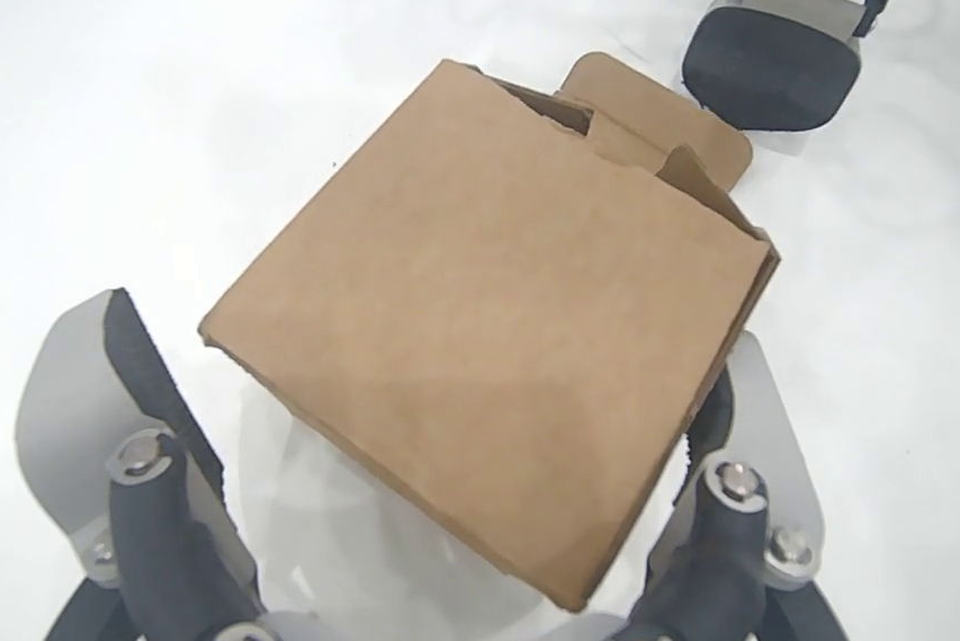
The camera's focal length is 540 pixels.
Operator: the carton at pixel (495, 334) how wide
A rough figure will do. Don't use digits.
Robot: eight centimetres
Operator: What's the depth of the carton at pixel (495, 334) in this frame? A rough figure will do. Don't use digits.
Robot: ten centimetres
